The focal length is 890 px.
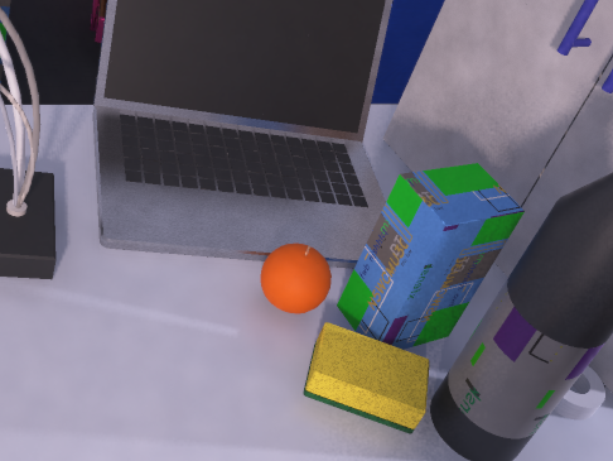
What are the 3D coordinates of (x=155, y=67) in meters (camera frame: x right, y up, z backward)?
(-0.163, 0.176, -0.960)

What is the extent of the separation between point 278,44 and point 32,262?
0.395 metres

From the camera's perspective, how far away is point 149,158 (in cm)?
91.2

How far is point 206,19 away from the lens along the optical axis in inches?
37.82

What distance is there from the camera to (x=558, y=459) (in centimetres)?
79.7

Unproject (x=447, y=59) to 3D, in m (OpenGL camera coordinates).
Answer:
(0.157, 0.190, -0.994)

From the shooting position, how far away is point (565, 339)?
665mm

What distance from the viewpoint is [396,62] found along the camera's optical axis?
2897 mm

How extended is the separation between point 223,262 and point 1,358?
0.235 m

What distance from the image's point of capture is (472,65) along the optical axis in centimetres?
96.5

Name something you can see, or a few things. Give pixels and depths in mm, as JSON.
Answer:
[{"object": "bottle", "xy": [559, 307], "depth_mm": 653}, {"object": "sponge", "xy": [368, 378], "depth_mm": 754}, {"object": "box", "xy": [428, 254], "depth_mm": 739}, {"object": "laptop", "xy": [236, 99], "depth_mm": 999}]

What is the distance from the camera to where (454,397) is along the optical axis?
0.752 meters

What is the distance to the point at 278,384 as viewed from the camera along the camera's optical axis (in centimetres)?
75.9

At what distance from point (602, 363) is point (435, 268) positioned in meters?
0.244
